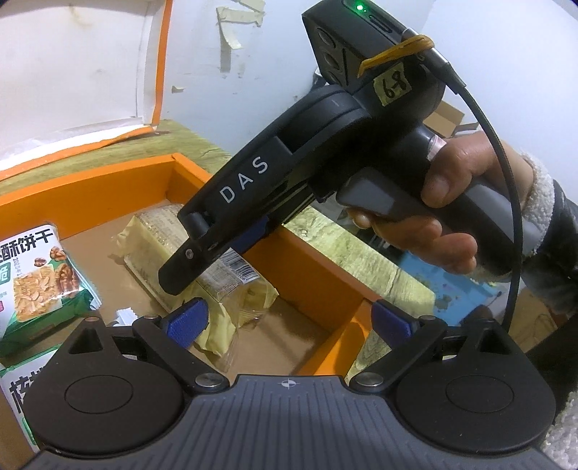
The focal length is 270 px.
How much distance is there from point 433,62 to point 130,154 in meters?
0.399

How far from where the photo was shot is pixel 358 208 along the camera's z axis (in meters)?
0.148

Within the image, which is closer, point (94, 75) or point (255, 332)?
point (255, 332)

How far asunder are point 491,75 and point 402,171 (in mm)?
1977

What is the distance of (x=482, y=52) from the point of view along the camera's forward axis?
3.777ft

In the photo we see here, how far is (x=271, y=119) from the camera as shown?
2.725ft

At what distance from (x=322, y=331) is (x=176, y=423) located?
193mm

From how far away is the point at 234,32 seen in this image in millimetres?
488

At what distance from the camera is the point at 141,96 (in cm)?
38.5

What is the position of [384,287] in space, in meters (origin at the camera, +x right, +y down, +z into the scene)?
(0.116, 0.061, 0.317)

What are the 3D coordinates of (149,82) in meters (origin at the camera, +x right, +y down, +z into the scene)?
(-0.249, -0.277, 0.378)

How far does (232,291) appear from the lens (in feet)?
0.523

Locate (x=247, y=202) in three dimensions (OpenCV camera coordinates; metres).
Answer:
(-0.017, -0.014, 0.107)

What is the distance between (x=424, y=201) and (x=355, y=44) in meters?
0.088

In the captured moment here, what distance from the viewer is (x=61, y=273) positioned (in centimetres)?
12.6

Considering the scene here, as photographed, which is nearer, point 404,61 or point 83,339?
point 83,339

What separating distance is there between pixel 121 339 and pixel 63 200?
0.561ft

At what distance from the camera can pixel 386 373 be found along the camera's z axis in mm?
64

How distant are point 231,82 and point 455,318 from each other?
1.655 meters

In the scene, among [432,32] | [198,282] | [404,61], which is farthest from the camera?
[432,32]

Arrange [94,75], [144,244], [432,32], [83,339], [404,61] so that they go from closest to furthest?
[83,339] → [404,61] → [144,244] → [94,75] → [432,32]

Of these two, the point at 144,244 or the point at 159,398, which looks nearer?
the point at 159,398

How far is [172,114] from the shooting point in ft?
1.693
